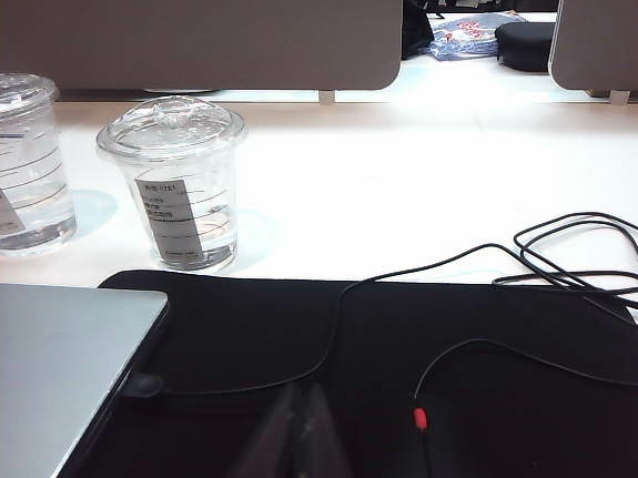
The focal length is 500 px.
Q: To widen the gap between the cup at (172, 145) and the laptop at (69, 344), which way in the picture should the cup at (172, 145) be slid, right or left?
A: right
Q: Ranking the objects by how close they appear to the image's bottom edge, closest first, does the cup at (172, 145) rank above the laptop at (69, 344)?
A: no
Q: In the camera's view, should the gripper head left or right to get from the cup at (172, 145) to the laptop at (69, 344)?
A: left
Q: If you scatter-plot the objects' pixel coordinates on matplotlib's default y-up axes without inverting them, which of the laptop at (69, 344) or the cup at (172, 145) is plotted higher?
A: the laptop
